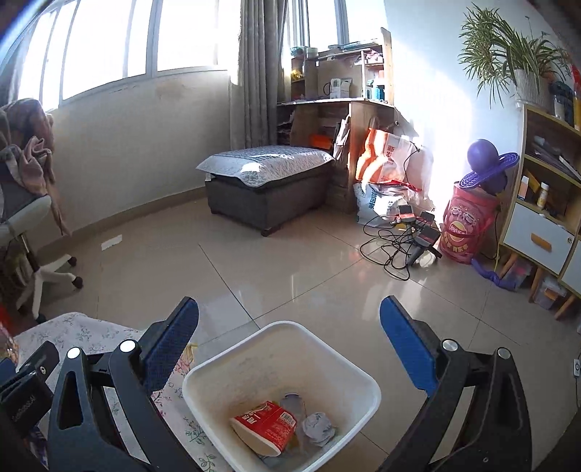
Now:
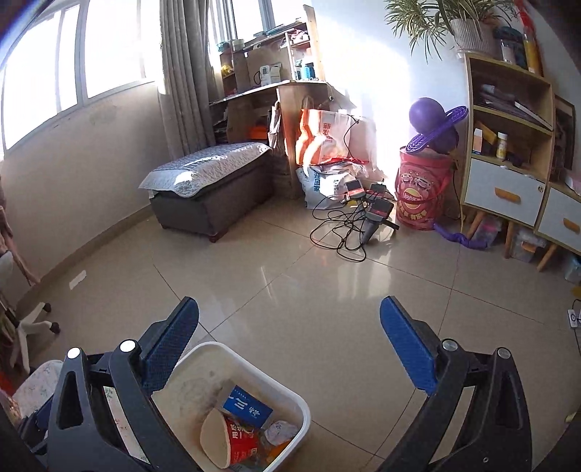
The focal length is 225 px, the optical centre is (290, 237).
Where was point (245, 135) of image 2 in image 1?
[307, 141]
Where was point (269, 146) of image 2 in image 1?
[332, 156]
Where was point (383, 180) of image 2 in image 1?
[432, 210]
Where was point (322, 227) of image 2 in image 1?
[371, 242]
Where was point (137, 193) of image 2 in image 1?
[192, 173]
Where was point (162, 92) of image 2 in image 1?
[234, 82]
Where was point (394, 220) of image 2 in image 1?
[438, 249]
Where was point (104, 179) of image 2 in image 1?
[159, 153]
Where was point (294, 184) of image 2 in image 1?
[349, 198]
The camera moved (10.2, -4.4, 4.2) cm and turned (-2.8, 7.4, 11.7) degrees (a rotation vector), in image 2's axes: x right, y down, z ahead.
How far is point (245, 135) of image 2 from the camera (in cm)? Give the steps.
Same point in image 1: (307, 141)
Lens distortion: too large to triangulate
Depth by eye ≈ 158.2 cm
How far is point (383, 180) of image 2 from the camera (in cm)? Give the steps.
Same point in image 1: (432, 210)
Lens distortion: too large to triangulate
Depth by eye ≈ 114.5 cm
